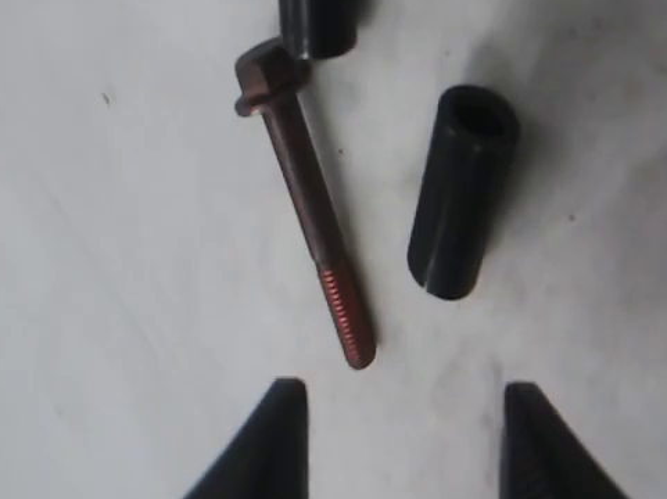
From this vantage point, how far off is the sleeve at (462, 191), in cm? 12.3 cm.
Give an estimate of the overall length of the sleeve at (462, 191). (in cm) 4.3 cm.
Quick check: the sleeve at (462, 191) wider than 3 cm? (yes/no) No.
